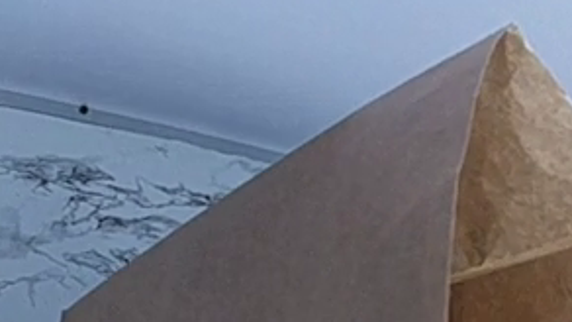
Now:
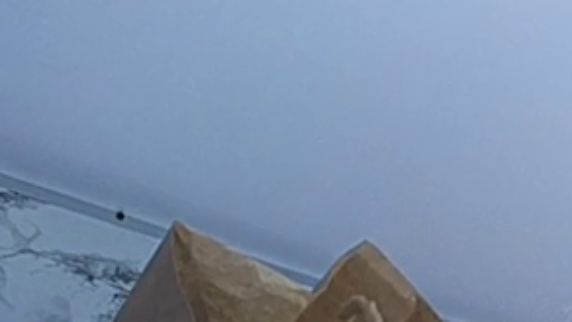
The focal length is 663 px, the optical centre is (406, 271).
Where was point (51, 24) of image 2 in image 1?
out of view
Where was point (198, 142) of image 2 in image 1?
[157, 21]
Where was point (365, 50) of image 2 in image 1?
out of view
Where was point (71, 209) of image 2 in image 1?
[27, 108]
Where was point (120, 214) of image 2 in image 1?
[83, 108]
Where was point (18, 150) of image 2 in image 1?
out of view
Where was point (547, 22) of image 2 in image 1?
out of view
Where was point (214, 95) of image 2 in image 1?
out of view
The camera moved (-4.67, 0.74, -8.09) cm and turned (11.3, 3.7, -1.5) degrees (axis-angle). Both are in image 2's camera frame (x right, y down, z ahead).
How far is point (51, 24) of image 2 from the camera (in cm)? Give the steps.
In image 1: out of view, so can't triangulate
Depth ≈ 51.6 cm
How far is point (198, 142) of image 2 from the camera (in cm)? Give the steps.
In image 1: (157, 21)
Lens distortion: too large to triangulate
Depth ≈ 64.8 cm
